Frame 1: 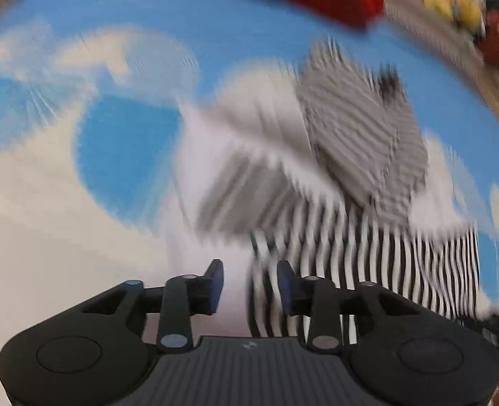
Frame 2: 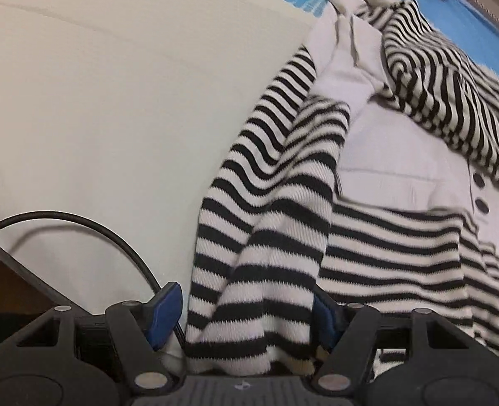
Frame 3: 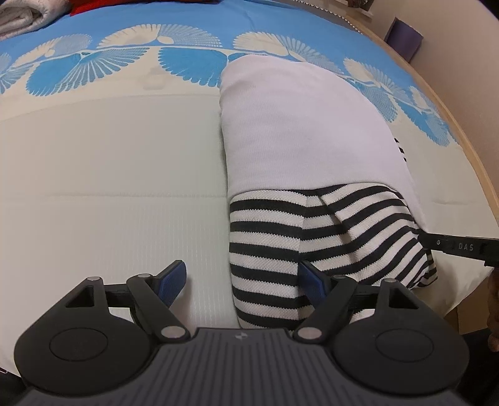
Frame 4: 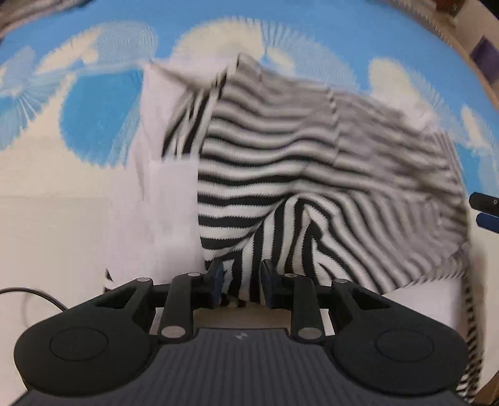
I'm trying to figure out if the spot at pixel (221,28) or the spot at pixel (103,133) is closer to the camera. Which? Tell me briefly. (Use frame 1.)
The spot at pixel (103,133), by the look of it.
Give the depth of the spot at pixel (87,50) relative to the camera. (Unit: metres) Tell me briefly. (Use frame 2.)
0.236 meters or so.
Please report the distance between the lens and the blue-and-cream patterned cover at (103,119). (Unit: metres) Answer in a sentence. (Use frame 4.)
That's 0.227 meters.
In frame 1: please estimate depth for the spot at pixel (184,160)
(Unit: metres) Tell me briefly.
Around 0.254 meters.
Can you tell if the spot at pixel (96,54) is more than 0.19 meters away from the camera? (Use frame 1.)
yes
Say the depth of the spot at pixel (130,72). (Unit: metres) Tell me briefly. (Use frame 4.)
About 0.251 meters from the camera.
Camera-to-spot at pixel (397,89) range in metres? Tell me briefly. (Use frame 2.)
Roughly 0.279 meters from the viewpoint.
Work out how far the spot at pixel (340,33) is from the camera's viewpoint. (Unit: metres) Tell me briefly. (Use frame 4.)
Somewhere near 0.337 meters.
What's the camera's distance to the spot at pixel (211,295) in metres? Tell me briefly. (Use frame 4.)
Close to 0.097 meters.
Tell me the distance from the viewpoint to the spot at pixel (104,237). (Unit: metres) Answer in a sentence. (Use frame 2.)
Its depth is about 0.176 meters.
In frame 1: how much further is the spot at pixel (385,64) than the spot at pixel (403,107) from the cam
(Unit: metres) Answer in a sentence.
My estimate is 0.110 meters.
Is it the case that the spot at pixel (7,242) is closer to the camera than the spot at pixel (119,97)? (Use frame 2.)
yes
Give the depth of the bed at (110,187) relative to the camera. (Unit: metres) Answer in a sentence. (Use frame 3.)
That's 0.209 meters.
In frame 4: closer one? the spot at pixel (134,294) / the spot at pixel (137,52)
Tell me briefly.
The spot at pixel (134,294), it seems.
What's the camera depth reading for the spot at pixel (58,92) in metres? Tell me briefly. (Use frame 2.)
Around 0.210 meters.
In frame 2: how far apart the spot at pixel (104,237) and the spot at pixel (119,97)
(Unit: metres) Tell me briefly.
About 0.114 meters apart.
